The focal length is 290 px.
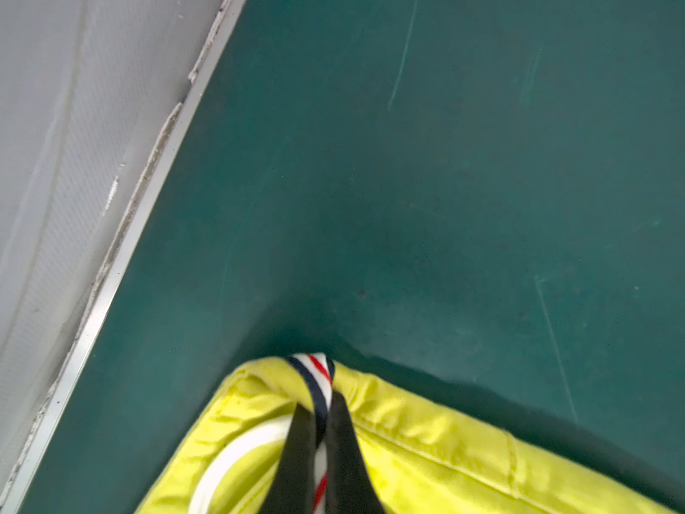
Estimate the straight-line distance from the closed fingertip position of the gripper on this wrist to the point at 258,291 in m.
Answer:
0.04

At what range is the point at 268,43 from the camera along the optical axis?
3.58 inches

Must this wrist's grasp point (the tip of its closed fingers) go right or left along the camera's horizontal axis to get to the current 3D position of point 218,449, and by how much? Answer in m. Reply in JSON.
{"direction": "left", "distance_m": 0.035}

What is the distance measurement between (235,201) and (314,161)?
0.100ft

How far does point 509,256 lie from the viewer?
99 mm

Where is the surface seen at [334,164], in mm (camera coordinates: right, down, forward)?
(-3, -29, 96)

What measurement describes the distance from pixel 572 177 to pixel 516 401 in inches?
2.83

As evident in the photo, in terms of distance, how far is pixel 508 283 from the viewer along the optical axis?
0.329ft

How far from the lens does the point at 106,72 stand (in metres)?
0.09

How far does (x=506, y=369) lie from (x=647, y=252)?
2.16 inches

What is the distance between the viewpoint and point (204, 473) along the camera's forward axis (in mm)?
97

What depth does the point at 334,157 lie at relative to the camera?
95 mm

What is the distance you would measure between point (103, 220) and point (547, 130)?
173 millimetres

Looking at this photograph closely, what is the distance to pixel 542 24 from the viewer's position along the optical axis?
0.296 feet

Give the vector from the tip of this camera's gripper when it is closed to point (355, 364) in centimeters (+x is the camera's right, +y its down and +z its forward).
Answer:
(1.2, -1.2, 0.8)

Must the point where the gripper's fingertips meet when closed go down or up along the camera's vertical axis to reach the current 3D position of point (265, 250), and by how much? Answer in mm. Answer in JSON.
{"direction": "up", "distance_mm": 50}

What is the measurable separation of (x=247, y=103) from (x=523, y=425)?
140 mm

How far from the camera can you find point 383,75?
3.62 inches

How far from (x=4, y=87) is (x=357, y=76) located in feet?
0.33

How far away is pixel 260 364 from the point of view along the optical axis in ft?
0.31

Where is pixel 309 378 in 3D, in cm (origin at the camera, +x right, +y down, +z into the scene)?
(-1.0, 3.4, 8.8)

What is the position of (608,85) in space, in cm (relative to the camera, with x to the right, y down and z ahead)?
(8.0, -4.9, 9.2)
